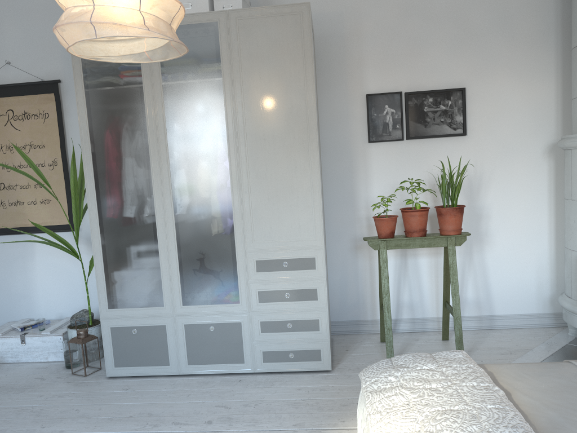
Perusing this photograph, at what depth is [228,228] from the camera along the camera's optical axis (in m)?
5.24

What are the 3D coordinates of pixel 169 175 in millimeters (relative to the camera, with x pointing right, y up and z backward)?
(-713, 301, -3002)

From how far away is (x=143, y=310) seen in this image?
10.2ft

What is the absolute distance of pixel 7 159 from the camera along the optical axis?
3.81 m

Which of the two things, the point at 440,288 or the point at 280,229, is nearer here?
the point at 280,229

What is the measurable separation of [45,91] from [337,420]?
310 centimetres

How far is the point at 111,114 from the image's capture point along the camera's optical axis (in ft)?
19.9

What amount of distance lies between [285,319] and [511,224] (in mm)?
1805

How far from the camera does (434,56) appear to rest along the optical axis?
11.5 ft

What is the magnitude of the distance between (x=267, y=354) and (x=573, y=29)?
2745 millimetres

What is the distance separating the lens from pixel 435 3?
3458 millimetres

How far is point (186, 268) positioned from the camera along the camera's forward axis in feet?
18.3

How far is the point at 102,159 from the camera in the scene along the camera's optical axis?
5974mm

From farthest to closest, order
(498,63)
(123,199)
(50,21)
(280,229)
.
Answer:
(123,199) > (50,21) > (498,63) > (280,229)

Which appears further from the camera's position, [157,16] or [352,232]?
[352,232]

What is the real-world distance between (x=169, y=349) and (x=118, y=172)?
325 centimetres

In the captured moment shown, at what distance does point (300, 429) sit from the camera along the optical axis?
2.41 m

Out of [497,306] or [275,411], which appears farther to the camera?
[497,306]

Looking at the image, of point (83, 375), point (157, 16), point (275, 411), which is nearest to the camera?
point (157, 16)

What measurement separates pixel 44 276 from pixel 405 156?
2.93 meters

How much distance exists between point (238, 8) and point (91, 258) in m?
2.20

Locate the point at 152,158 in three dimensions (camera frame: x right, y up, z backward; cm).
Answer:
(-82, 40, -300)

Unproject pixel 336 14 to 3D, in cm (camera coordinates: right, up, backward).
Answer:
(34, 149, -352)
